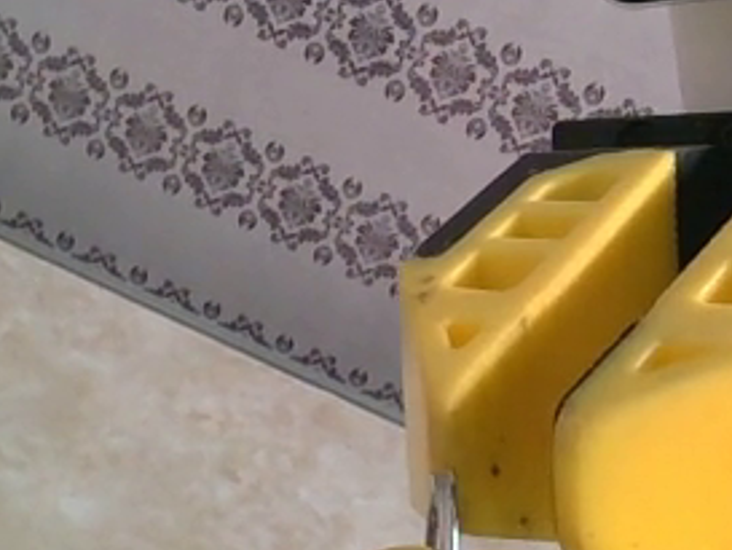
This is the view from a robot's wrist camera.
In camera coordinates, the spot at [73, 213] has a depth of 78.9 cm.
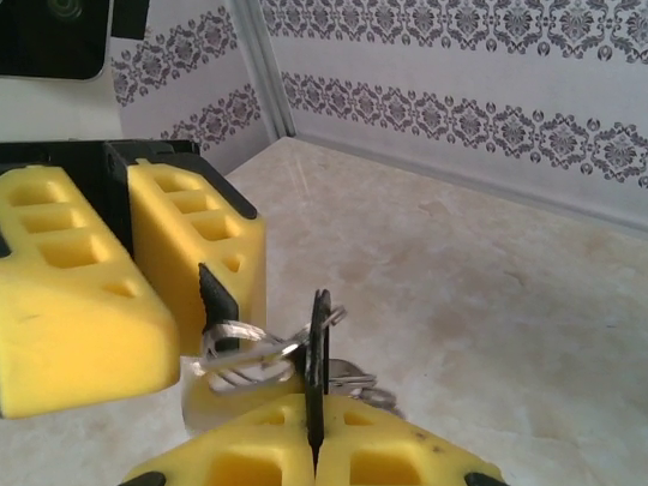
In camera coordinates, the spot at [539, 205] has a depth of 59.7 cm.
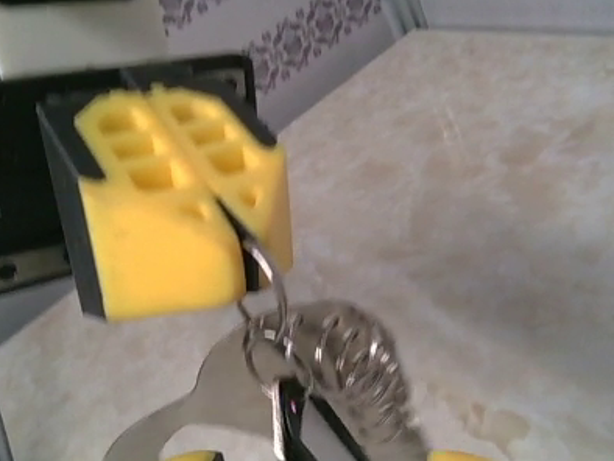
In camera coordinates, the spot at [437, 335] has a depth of 43.2 cm.
